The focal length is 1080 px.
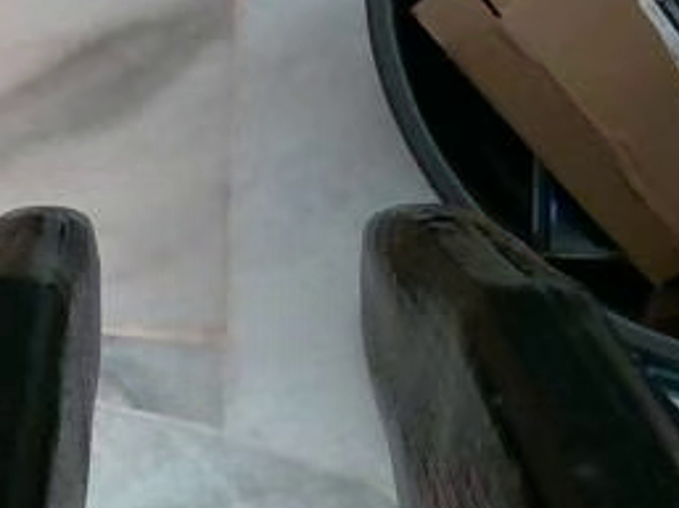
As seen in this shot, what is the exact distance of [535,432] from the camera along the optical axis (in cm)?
6.8

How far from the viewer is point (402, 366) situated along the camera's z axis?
3.59 inches

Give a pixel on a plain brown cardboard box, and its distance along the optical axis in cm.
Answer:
[630, 48], 53.1 cm

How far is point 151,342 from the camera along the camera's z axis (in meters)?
0.69

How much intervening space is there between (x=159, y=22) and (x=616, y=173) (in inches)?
12.26

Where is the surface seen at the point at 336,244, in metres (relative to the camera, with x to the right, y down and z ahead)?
(-0.003, -0.007, 0.688)

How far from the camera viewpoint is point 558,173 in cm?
55.7

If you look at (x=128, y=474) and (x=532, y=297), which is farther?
(x=128, y=474)

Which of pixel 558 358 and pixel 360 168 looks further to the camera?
pixel 360 168

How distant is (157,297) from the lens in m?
0.69

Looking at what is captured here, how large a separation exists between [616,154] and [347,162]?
0.623 feet

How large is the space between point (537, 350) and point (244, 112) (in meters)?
0.64

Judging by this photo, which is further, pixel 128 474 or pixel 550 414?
pixel 128 474

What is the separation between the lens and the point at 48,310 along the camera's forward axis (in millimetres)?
72

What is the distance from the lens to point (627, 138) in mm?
552

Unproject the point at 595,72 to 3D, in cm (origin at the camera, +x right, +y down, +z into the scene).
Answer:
(11.8, -8.6, 52.6)

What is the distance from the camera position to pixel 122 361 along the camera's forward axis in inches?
27.16
